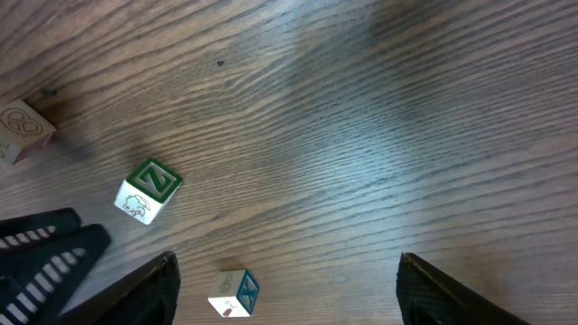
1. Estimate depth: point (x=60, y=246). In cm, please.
approximately 15.3cm
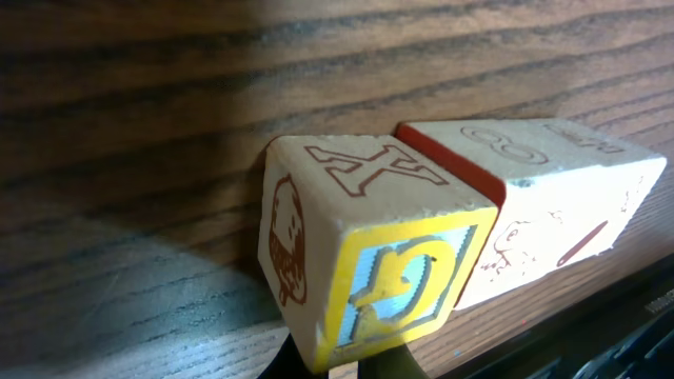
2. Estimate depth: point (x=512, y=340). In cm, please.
approximately 19.4cm
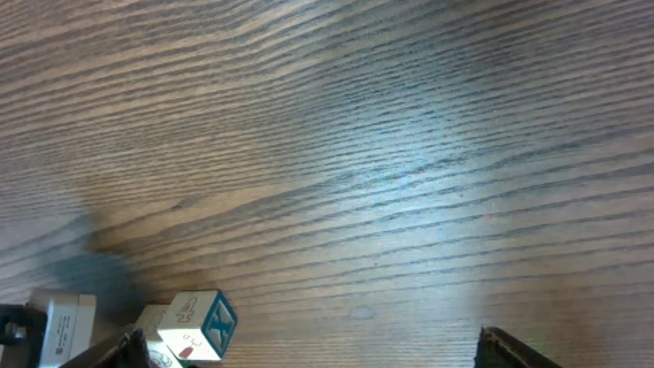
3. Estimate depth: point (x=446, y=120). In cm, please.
approximately 16.9cm
